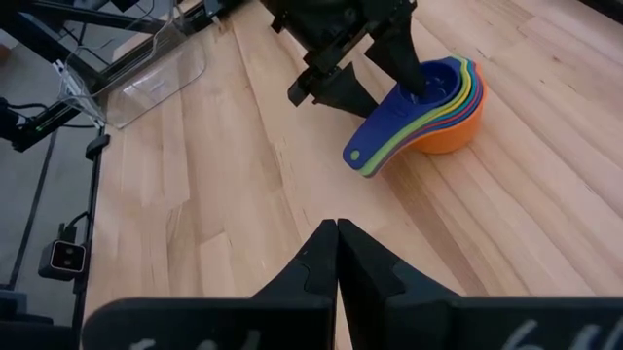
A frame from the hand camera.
- find the forward offset of the measuring cups at (439,102) from the fingertips along the gripper's pointing direction
[centimetres]
- 18.5 cm.
- L/R offset to the measuring cups at (439,102) from the tips? [centimetres]
- 10.3 cm right.
- Looking at the wrist feed, should the fingers be moved up or down to point at the measuring cups at (439,102)?
- Up.
